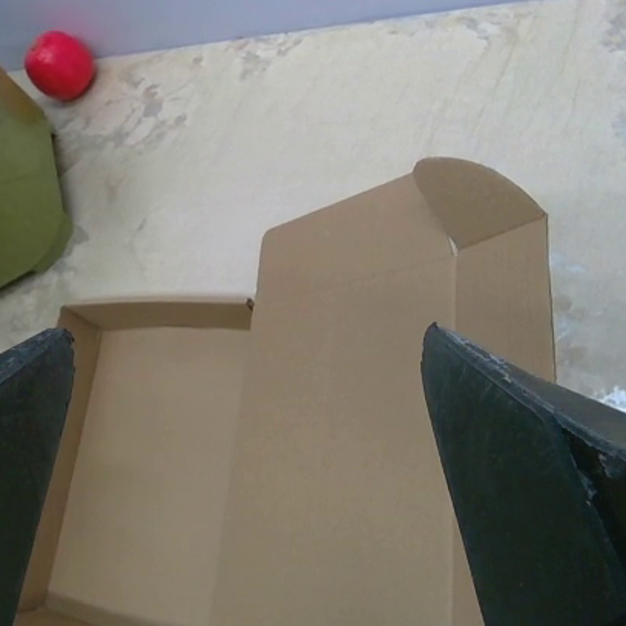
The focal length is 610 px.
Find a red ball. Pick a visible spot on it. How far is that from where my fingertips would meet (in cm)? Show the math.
Where the fingertips would meet: at (244, 340), depth ≈ 14.9 cm
Red ball: at (59, 62), depth ≈ 69.4 cm
Forward = object depth - fingertip depth = 69.4 - 14.9 = 54.5 cm
Right of the fingertips ≈ -21.9 cm
Down from the fingertips ≈ -25.5 cm
Total distance = sqrt(forward^2 + right^2 + down^2) = sqrt(54.5^2 + (-21.9)^2 + (-25.5)^2) = 64.0 cm
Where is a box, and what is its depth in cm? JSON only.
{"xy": [270, 494], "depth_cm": 38.3}
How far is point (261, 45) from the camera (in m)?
0.655
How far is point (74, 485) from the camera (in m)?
0.539
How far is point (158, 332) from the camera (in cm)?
56.5
